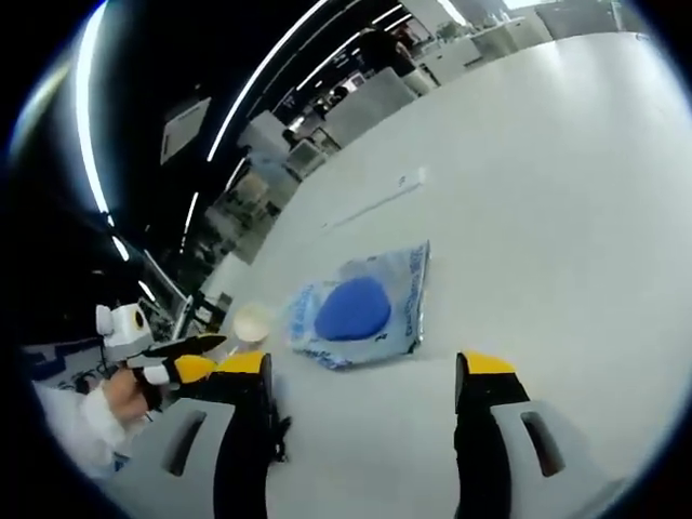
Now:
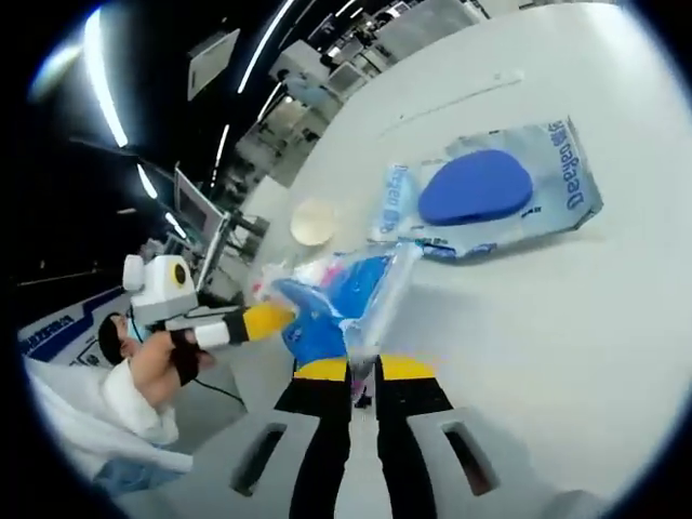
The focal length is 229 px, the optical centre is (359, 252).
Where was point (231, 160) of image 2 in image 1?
[200, 227]
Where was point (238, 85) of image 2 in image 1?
[207, 153]
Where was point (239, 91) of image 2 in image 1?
[208, 159]
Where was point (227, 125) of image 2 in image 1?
[196, 193]
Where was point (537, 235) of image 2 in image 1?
[380, 356]
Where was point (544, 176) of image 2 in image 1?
[399, 303]
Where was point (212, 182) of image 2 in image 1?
[181, 248]
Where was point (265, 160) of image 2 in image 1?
[231, 231]
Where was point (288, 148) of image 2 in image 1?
[252, 221]
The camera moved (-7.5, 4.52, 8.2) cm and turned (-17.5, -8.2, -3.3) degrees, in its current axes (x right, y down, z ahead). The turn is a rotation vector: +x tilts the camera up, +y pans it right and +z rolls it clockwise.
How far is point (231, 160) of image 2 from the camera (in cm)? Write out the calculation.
Match in image 1: (200, 227)
Lens distortion: too large to triangulate
Depth ≈ 460.4 cm
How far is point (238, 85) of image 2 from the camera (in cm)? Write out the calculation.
Match in image 1: (207, 153)
Lens distortion: too large to triangulate
Depth ≈ 357.3 cm
